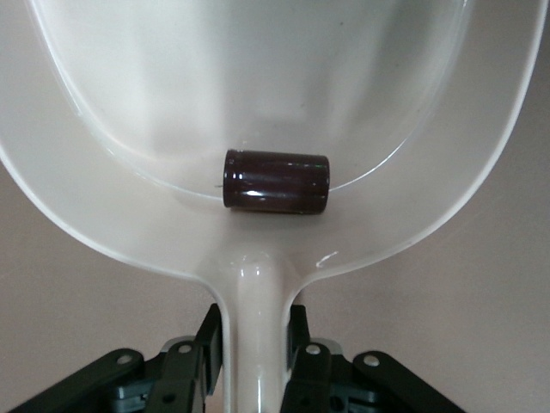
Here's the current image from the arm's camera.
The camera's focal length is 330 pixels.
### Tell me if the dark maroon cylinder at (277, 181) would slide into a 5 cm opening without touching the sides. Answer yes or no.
Yes.

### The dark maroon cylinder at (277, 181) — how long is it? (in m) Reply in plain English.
Measured along its longest side, the dark maroon cylinder at (277, 181) is about 0.05 m.

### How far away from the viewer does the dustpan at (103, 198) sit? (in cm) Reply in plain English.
The dustpan at (103, 198) lies at roughly 16 cm from the camera.

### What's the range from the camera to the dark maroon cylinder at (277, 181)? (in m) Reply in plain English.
The estimated depth of the dark maroon cylinder at (277, 181) from the camera is 0.16 m.

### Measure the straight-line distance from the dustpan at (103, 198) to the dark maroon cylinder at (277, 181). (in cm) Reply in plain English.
The dustpan at (103, 198) and the dark maroon cylinder at (277, 181) sit about 8 cm from each other.

